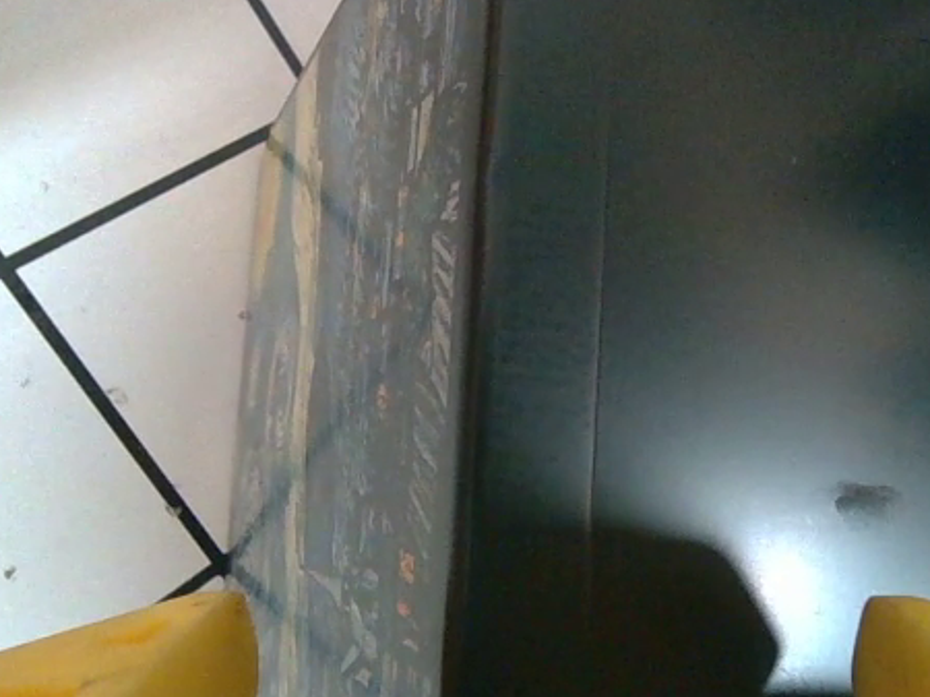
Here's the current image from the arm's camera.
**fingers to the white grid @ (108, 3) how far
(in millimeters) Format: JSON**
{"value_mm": 226}

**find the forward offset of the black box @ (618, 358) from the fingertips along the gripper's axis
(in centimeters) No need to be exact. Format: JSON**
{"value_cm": 1}

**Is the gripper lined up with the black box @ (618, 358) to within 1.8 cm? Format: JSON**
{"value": false}

